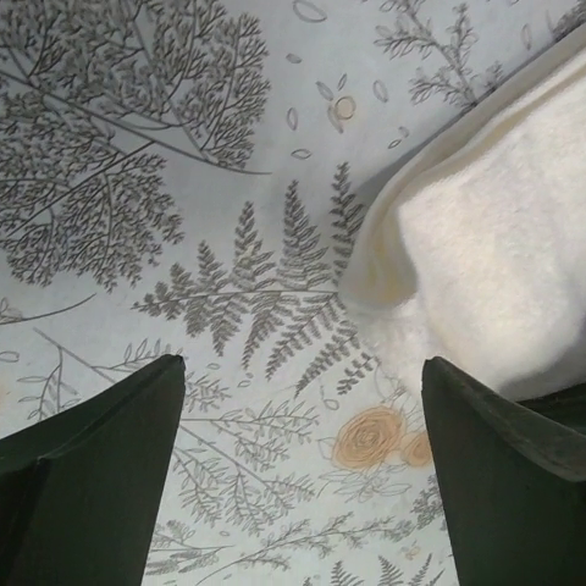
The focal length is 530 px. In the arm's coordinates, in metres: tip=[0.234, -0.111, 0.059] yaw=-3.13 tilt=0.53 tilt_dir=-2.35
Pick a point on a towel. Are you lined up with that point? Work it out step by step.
Towel: at (576, 208)
Spot straight below the gripper: (246, 281)
Offset right in the picture ≈ 0.147 m
Offset up in the picture ≈ 0.012 m
Picture right, in the arm's axes = (cos(yaw), sin(yaw)) = (cos(-3.13), sin(-3.13)) = (-1.000, -0.012)
Picture up, in the arm's axes = (-sin(yaw), cos(yaw)) = (0.012, -1.000)
Move = offset right × picture right + offset up × picture up = 0.147 × (-1.000, -0.012) + 0.012 × (0.012, -1.000) = (-0.147, -0.014) m
Goal = tip + move = (0.234, -0.111) + (-0.147, -0.014) = (0.087, -0.125) m
Distance to move = √((-0.147)² + (-0.014)²) = 0.148 m
Lined up (within 0.02 m)? 0.148 ≥ 0.02, so no
